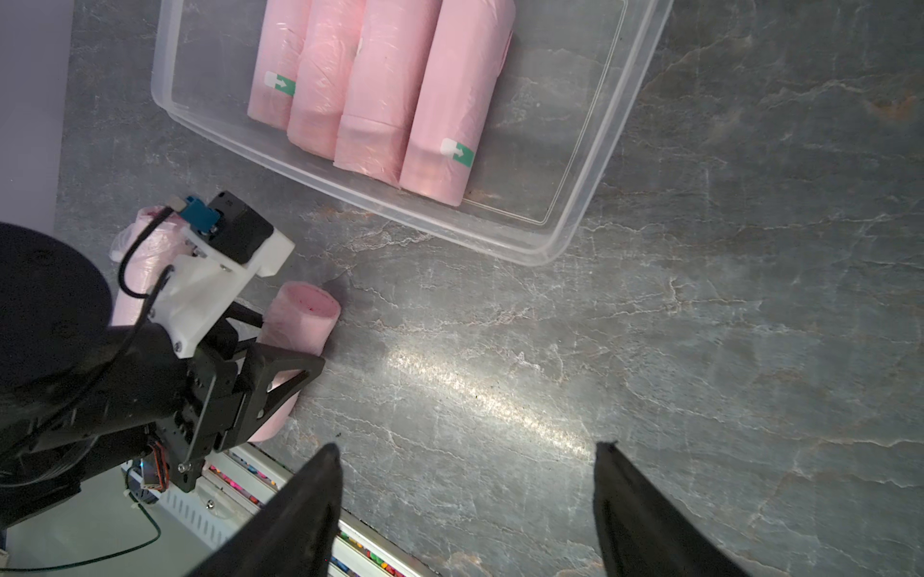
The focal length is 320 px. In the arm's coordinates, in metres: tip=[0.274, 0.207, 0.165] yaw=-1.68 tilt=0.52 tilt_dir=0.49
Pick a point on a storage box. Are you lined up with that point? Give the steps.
Storage box: pixel (582, 46)
Spot straight below the gripper: (528, 347)
Error right in the image ≈ 0.033 m
Error up in the image ≈ 0.195 m
Image right, in the arm's axes = (cos(yaw), sin(yaw)) = (cos(-1.68), sin(-1.68)) = (-0.109, -0.994)
Image up, in the arm's axes = (-sin(yaw), cos(yaw)) = (0.994, -0.109)
Move = error right × image right + error up × image up = 0.033 × (-0.109, -0.994) + 0.195 × (0.994, -0.109) = (0.190, -0.054) m
New position = tip + move = (0.274, 0.207) + (0.190, -0.054) = (0.464, 0.153) m
Length of the move = √(0.190² + (-0.054)²) = 0.198 m
Lined up (within 0.02 m)? 0.198 ≥ 0.02, so no
